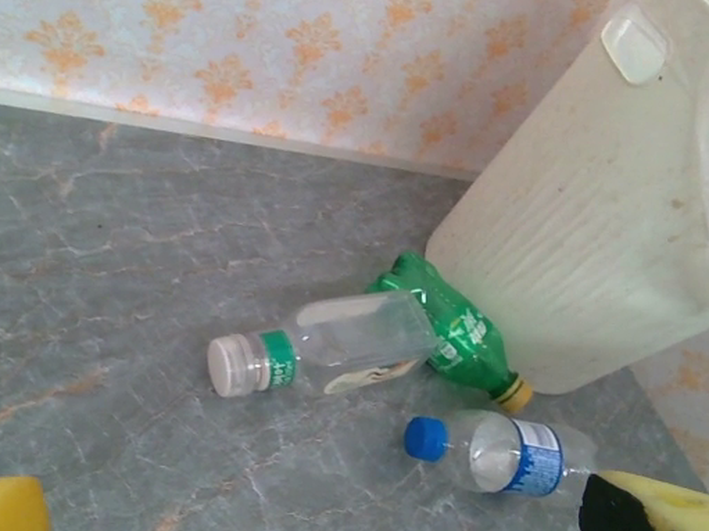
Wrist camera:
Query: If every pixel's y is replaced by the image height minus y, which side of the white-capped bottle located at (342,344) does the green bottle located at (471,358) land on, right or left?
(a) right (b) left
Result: a
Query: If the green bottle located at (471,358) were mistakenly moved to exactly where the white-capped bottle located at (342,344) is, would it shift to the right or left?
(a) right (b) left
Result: b
